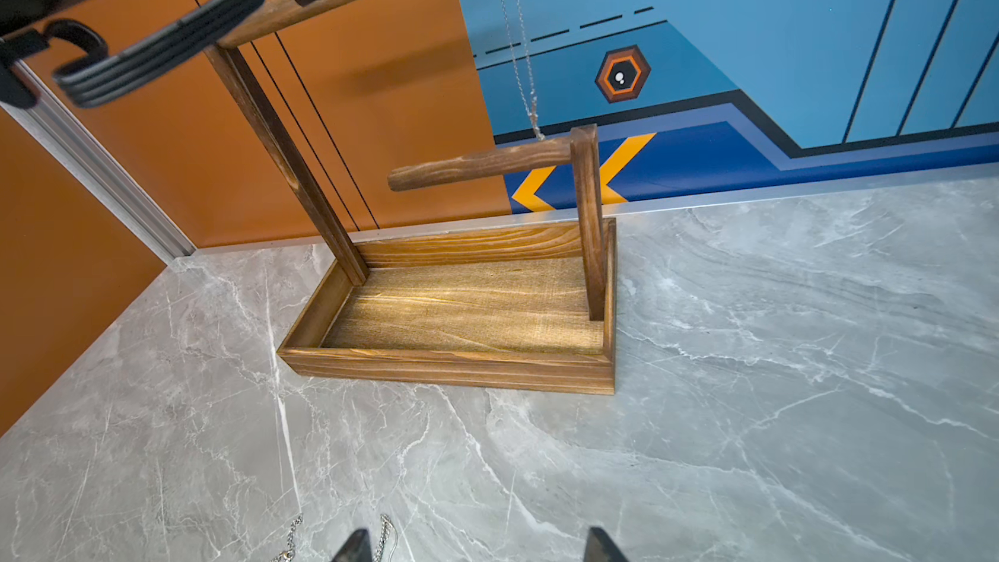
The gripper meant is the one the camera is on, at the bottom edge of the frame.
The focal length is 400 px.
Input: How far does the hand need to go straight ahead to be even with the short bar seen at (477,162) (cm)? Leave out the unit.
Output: 22
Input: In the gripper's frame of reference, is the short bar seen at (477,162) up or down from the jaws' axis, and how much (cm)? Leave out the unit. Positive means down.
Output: -6
